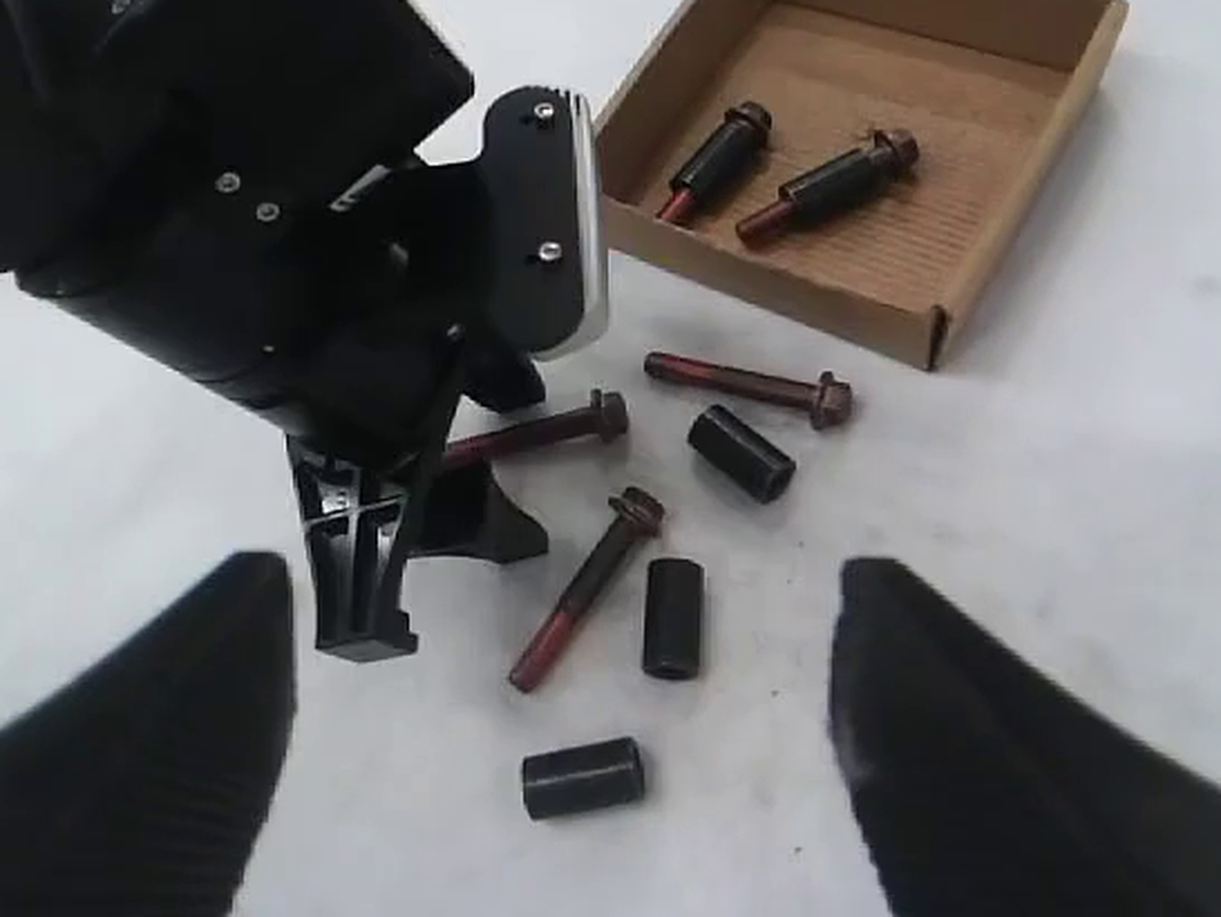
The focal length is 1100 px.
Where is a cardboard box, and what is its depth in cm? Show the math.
Pixel: (909, 92)
Edge pixels: (658, 41), (1040, 188)
Apparent size = √((1040 - 658)² + (188 - 41)²) = 409 px
Real size ≈ 15.6 cm
Depth = focal length × real size / apparent size = 1100 × 15.6 / 409 = 42.0 cm
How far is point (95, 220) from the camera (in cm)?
21.9
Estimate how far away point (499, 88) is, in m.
0.50
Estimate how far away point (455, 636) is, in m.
0.36
